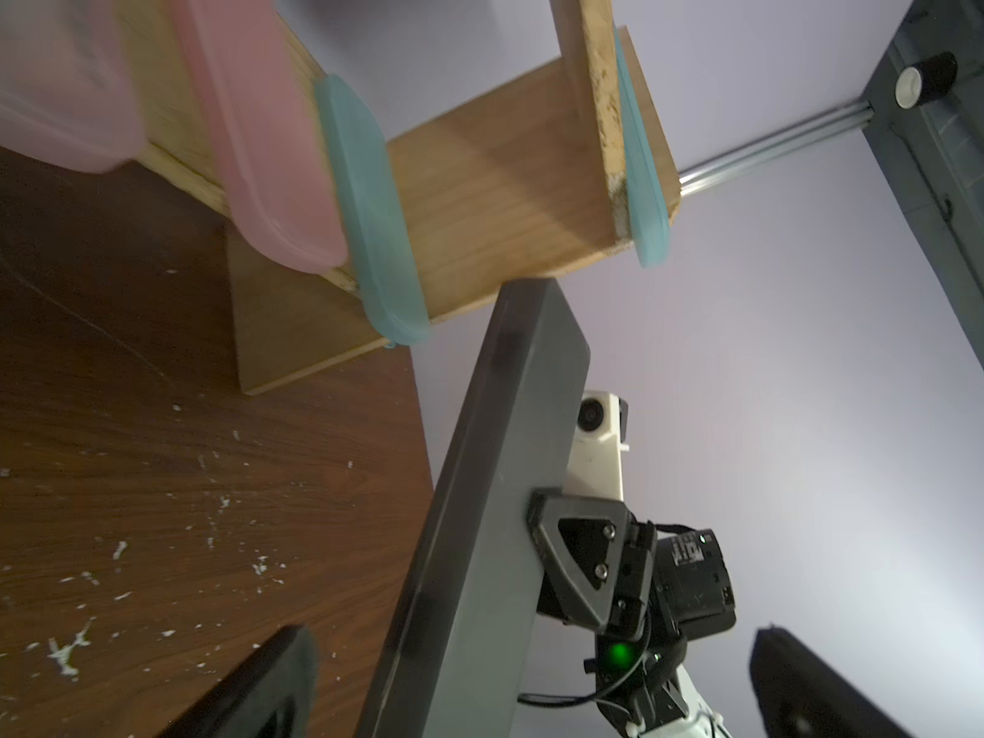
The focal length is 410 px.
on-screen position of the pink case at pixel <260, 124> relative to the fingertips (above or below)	Above
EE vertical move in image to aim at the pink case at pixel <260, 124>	Up
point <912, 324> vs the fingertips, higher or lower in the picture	Higher
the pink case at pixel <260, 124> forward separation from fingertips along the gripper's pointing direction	0.217 metres
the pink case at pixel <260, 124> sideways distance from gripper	Left: 0.164 metres
